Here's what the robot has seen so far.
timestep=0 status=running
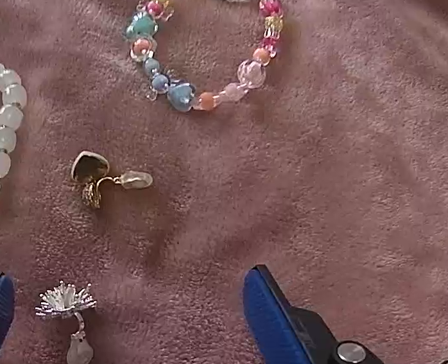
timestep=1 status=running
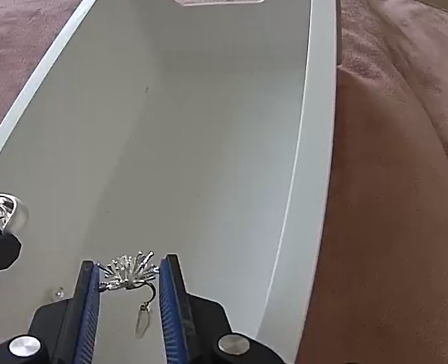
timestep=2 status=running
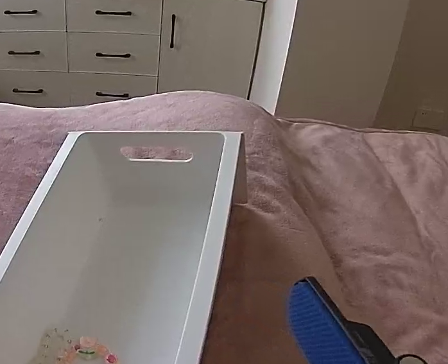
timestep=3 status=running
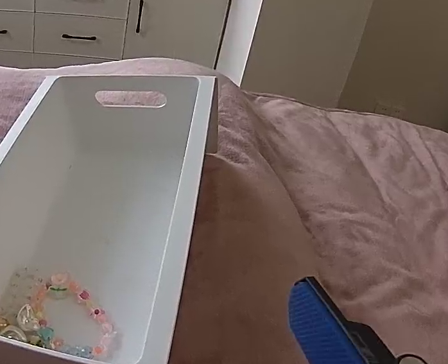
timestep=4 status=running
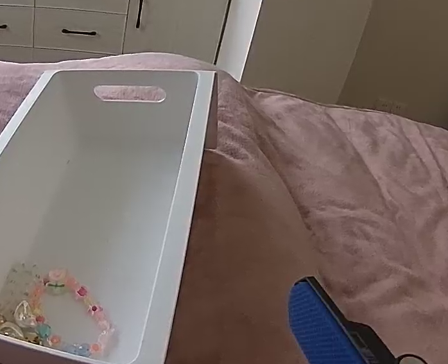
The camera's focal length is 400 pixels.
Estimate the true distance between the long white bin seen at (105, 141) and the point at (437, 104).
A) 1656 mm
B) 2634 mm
A
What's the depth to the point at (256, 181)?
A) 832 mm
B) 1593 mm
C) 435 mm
C
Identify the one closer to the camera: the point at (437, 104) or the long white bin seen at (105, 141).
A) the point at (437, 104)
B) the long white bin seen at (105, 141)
B
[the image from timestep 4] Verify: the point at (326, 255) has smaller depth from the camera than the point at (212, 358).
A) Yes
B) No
B
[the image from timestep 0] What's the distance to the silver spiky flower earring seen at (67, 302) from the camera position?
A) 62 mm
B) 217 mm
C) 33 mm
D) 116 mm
D
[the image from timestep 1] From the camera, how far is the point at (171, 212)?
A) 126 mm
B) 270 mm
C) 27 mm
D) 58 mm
B
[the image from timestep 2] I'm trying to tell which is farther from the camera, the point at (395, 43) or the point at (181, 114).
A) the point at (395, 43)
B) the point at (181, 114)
A
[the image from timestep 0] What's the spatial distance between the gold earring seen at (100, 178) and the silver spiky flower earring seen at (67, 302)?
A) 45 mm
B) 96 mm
A
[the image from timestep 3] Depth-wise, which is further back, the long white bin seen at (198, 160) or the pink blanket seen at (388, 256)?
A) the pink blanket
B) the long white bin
A
